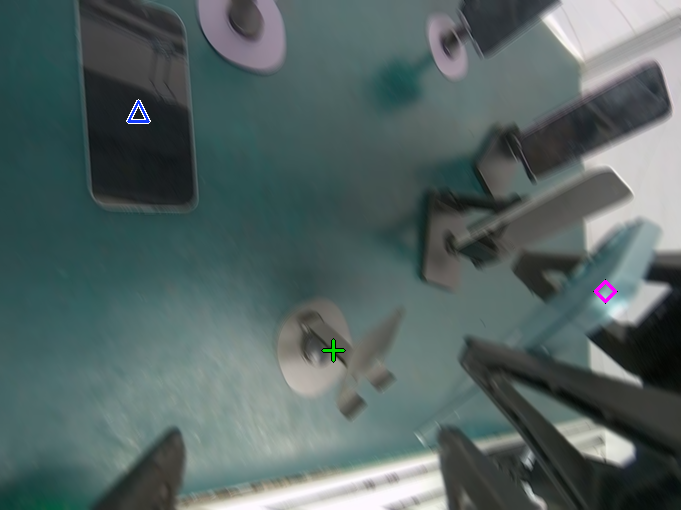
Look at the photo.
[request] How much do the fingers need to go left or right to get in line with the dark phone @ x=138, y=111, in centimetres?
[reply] Left: 12.6 cm.
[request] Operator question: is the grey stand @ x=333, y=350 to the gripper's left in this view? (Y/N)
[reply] N.
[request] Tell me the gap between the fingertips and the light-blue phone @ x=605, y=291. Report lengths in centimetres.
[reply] ~10.3 cm.
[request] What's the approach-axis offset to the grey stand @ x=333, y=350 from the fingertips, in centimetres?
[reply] ~15.2 cm.
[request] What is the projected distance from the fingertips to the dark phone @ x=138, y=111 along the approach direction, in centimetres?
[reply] ~20.1 cm.
